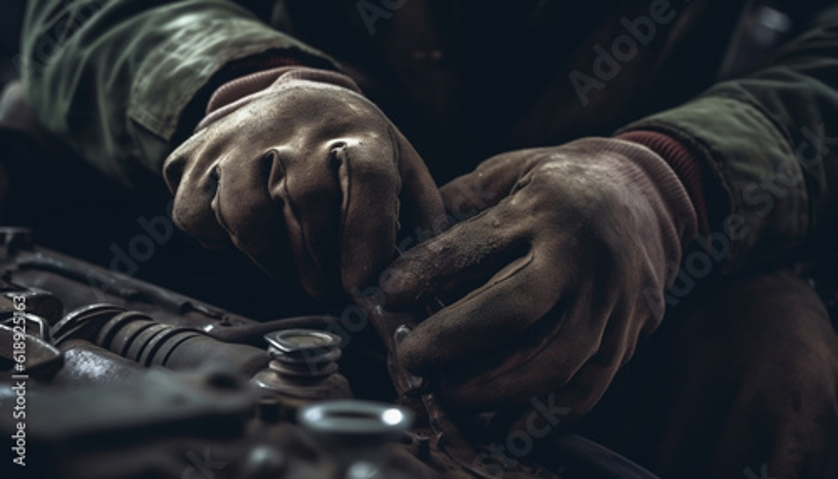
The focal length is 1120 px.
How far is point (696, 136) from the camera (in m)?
0.81
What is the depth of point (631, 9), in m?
1.05
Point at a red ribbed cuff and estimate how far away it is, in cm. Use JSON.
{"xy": [679, 166], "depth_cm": 80.4}
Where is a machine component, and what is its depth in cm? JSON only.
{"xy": [155, 340], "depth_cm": 64.8}
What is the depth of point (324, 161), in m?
0.65
